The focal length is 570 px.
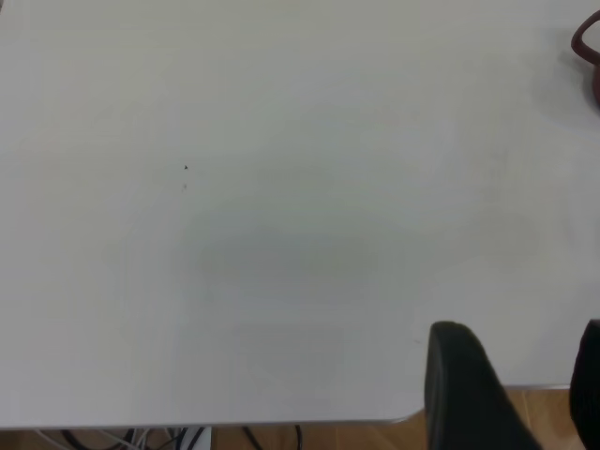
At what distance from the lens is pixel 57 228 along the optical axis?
20.30 inches

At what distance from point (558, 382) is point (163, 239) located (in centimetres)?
35.0

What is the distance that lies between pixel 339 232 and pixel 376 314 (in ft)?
0.267

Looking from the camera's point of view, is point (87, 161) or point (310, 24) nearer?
point (87, 161)

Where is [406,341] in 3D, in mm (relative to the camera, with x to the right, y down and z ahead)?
(82, 91, 473)

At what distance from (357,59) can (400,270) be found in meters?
0.241

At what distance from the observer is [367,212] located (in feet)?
1.726

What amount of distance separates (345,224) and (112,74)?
0.952 feet

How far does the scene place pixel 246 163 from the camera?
1.797ft

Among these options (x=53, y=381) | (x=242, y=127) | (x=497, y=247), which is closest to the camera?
(x=53, y=381)

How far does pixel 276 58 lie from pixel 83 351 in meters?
0.344

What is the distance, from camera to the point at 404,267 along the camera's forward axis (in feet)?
1.647

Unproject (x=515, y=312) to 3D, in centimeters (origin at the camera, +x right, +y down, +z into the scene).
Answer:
(17.5, 6.8, 48.5)

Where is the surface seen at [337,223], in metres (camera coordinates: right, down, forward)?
(0.028, -0.008, 0.521)

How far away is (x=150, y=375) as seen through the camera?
0.459 m

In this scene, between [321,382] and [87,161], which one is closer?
[321,382]

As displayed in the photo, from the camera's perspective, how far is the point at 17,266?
0.499m

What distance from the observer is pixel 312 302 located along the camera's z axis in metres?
0.487

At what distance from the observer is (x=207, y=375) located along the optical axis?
460 mm

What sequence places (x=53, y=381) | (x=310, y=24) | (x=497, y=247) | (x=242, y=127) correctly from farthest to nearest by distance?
1. (x=310, y=24)
2. (x=242, y=127)
3. (x=497, y=247)
4. (x=53, y=381)

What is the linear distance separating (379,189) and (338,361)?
0.166 m

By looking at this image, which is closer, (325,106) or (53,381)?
(53,381)

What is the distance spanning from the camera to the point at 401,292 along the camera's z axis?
49.2 centimetres
